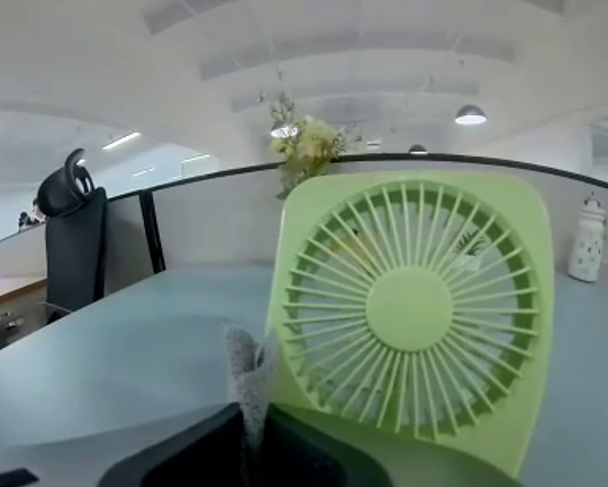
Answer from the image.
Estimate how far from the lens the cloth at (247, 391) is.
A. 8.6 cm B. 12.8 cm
A
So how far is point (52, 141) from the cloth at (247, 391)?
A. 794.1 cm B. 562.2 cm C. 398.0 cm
B
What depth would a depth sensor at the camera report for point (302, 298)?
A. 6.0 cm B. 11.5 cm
B
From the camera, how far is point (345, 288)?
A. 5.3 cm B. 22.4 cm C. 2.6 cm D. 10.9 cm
D
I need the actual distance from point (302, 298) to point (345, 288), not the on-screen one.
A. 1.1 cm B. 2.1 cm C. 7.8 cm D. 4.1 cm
B
